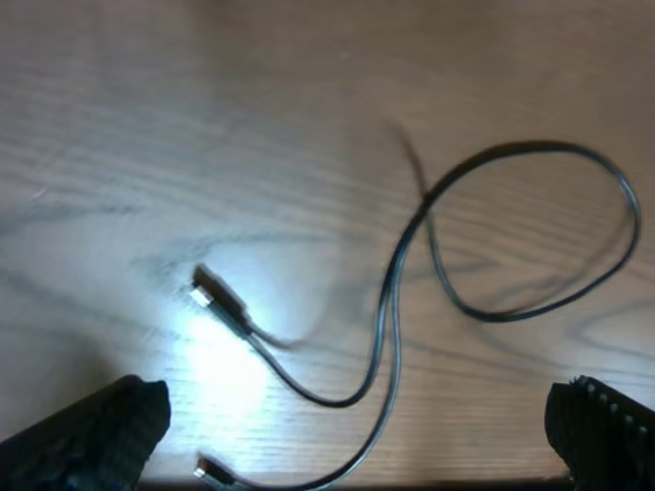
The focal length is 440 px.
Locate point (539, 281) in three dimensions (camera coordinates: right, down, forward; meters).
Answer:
(0.154, 0.026, 0.309)

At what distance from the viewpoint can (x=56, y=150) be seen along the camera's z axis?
0.22 m

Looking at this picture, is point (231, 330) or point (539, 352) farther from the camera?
point (539, 352)

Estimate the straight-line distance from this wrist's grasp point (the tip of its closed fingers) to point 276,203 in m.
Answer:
0.17

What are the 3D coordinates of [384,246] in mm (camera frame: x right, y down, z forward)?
(35, 0, 272)

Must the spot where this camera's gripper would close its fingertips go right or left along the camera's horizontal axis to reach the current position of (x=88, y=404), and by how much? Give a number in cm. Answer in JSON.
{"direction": "left", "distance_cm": 4.9}

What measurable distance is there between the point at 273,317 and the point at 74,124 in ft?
0.47

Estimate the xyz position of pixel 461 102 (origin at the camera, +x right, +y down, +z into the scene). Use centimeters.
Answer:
(7.8, -8.2, 25.0)

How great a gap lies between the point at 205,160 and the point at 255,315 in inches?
3.78

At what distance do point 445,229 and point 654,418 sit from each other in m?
0.21

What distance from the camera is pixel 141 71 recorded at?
212mm

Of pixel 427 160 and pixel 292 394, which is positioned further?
pixel 292 394

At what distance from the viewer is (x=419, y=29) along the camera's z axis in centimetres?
23.1

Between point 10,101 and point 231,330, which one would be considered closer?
point 10,101

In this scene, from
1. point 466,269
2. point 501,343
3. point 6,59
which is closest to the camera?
point 6,59

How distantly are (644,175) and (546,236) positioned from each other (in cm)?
8.5

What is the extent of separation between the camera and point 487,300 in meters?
0.30

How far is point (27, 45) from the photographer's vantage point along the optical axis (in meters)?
0.20

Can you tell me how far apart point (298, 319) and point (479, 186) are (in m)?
0.14

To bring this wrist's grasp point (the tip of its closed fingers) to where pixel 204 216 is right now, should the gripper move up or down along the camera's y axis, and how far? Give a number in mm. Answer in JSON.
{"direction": "up", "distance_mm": 50}

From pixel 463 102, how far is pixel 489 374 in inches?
8.03

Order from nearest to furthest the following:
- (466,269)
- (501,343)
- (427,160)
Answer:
(427,160), (466,269), (501,343)

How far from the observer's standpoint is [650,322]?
351 millimetres

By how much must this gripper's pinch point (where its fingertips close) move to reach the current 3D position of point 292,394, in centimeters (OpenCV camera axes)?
(-2.9, 6.6, 20.3)

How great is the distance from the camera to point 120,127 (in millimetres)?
219

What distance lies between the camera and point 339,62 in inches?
9.00

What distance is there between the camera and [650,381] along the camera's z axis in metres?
0.38
